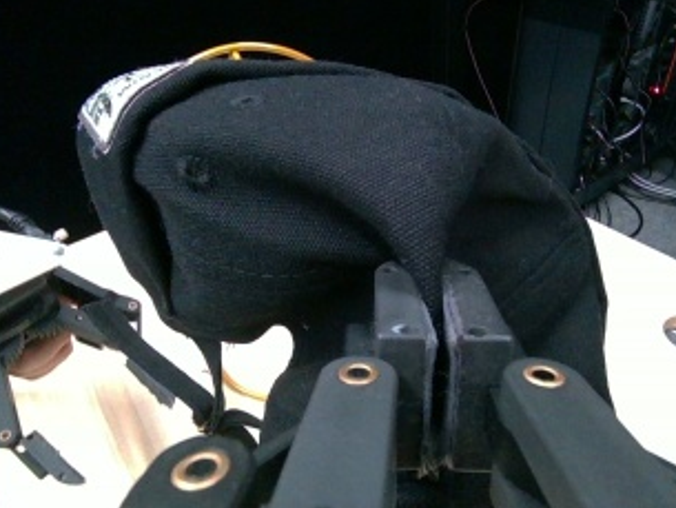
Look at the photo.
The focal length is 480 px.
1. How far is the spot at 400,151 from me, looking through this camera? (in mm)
Approximately 100 millimetres.
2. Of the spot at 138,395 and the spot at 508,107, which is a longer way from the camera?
The spot at 508,107.
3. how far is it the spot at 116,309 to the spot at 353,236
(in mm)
Approximately 250 millimetres.
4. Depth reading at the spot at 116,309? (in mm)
Approximately 311 millimetres.
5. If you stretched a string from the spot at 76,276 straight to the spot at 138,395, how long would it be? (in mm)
Approximately 158 millimetres.
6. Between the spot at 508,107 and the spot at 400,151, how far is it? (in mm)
Approximately 1569 millimetres.
